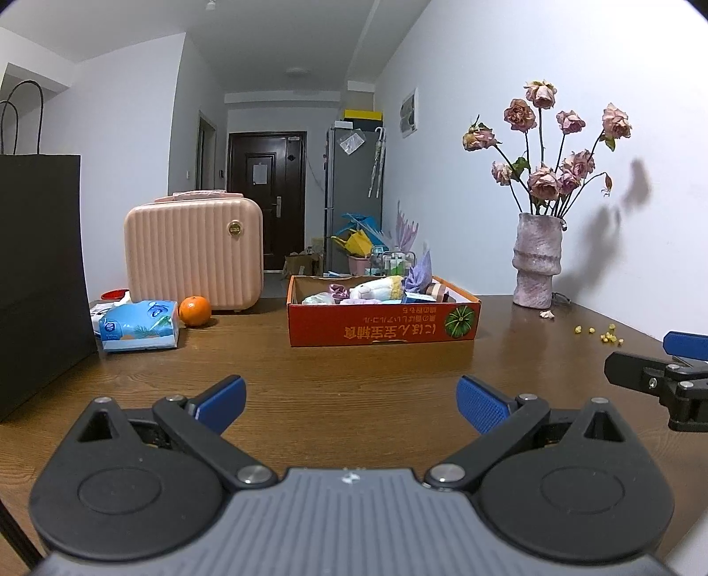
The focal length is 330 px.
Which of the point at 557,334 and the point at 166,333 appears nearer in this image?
the point at 166,333

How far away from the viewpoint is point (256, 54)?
2.788 metres

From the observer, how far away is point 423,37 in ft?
5.957

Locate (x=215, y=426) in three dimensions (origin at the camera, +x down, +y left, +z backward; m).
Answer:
(0.046, 0.049, -0.104)

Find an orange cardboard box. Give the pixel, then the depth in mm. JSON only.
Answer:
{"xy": [382, 325], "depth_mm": 530}

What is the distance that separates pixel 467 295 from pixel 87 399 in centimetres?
64.1

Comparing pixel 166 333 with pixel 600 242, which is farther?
pixel 600 242

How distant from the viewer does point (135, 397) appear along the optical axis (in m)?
0.335

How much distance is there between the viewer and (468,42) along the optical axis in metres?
1.259

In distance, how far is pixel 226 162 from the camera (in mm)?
4399

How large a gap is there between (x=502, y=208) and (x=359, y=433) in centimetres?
122.5

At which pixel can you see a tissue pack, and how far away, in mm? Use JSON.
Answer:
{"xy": [139, 325], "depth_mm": 447}

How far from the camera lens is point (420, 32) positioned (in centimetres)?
185.0

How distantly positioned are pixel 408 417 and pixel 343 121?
3251mm

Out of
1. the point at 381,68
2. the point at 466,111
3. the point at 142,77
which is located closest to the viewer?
the point at 466,111

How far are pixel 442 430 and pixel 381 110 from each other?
11.387ft

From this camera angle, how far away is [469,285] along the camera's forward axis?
5.157 ft

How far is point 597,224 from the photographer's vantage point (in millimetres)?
736

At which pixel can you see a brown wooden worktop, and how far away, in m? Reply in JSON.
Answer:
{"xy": [354, 367], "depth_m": 0.458}

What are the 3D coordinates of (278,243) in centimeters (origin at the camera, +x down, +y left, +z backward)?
(-79.7, 111.3, -489.3)
